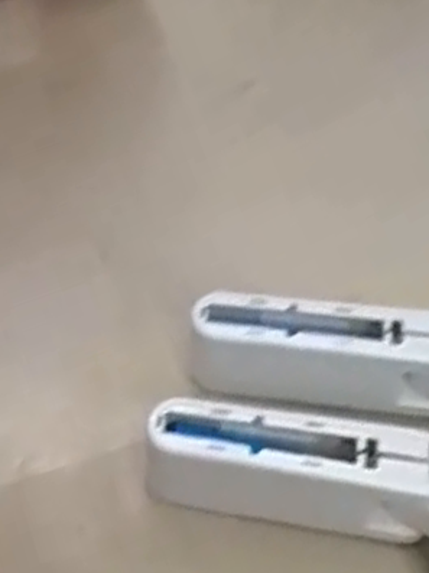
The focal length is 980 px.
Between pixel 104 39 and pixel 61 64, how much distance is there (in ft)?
0.088

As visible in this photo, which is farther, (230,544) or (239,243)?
(239,243)

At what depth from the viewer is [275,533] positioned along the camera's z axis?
36.3cm

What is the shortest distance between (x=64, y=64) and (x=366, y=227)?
0.175 m

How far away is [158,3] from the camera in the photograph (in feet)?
1.704

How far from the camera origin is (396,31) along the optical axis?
52.3 cm

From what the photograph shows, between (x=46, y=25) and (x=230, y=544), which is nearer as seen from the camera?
(x=230, y=544)

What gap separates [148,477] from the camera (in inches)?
14.63

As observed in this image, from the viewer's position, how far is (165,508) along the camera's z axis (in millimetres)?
367

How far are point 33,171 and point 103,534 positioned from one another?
17.7 centimetres

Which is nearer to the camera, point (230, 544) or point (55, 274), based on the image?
point (230, 544)

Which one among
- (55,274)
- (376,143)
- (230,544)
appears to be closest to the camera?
(230,544)

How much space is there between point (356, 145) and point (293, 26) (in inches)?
3.48

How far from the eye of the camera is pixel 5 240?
1.427 feet

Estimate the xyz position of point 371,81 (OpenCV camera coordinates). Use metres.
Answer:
(0.082, -0.106, 0.502)

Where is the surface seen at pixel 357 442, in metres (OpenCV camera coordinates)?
(0.049, 0.053, 0.343)

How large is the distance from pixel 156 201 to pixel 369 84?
5.32 inches

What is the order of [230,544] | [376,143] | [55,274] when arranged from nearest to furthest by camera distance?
[230,544] < [55,274] < [376,143]

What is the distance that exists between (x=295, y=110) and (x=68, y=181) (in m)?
0.118

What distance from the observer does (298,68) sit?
1.632ft

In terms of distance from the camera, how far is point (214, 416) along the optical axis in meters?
0.348

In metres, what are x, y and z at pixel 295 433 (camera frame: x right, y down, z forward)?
(0.028, 0.051, 0.349)

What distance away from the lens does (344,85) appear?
1.633 ft
